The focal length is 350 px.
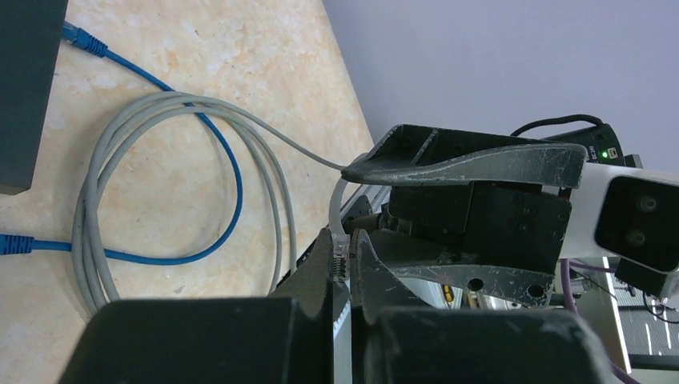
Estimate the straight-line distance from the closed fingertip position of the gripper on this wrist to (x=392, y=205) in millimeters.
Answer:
80

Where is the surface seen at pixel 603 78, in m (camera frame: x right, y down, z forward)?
(0.467, -0.206, 0.618)

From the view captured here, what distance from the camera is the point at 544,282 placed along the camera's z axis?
7.19 inches

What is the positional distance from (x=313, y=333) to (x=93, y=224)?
0.262 metres

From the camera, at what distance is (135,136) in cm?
29.9

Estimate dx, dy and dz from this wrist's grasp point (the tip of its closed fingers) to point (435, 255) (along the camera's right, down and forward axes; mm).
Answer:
(47, 14, 31)

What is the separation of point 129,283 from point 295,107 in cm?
34.3

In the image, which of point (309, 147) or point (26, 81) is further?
point (309, 147)

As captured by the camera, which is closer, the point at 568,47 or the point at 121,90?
the point at 121,90

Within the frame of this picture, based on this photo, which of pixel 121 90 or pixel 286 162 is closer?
pixel 121 90

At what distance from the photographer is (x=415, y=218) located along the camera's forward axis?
8.42 inches

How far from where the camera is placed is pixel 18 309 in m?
0.218

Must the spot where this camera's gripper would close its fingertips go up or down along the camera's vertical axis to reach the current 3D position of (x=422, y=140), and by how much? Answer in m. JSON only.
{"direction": "up", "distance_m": 0.049}

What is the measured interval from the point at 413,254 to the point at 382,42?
0.655 metres

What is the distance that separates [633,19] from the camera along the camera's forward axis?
56.8cm

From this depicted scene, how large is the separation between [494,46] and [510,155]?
1.954ft

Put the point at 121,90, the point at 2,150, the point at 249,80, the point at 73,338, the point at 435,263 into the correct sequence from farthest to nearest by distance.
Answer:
the point at 249,80 > the point at 121,90 > the point at 73,338 > the point at 2,150 > the point at 435,263

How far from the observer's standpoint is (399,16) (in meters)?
0.699

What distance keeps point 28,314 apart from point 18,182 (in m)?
0.085

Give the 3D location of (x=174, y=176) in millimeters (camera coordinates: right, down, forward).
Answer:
(-165, -15, 331)

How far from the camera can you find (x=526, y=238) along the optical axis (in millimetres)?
188

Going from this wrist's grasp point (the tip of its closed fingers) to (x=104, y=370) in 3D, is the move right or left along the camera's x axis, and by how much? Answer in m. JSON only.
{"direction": "left", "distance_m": 0.021}

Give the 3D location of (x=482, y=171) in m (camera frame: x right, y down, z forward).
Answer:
(0.066, -0.010, 0.167)

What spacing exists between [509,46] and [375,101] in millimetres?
288

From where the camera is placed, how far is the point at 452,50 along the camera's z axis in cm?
69.0

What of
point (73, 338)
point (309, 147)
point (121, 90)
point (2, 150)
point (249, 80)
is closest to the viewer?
point (2, 150)

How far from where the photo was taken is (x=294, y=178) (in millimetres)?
499
